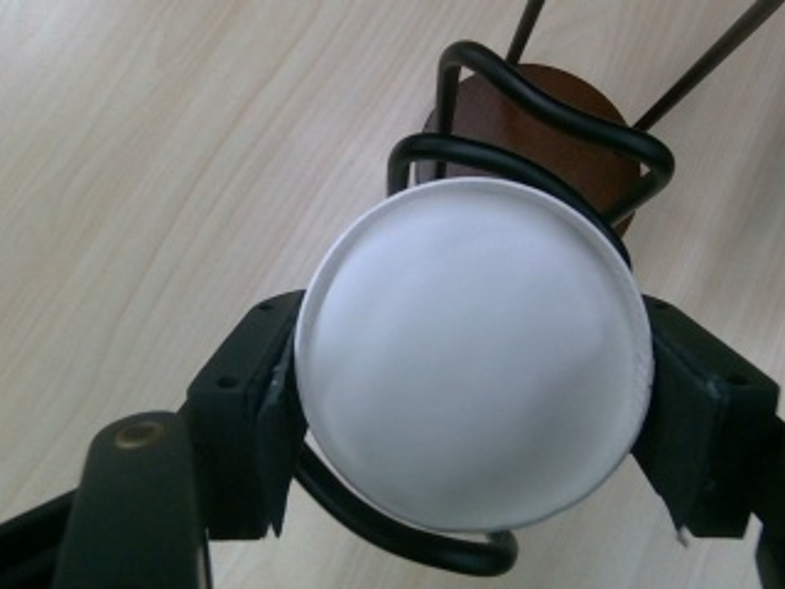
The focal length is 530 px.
the top white cup near [474, 352] broader than 0.093 m
A. Yes
B. No
-> B
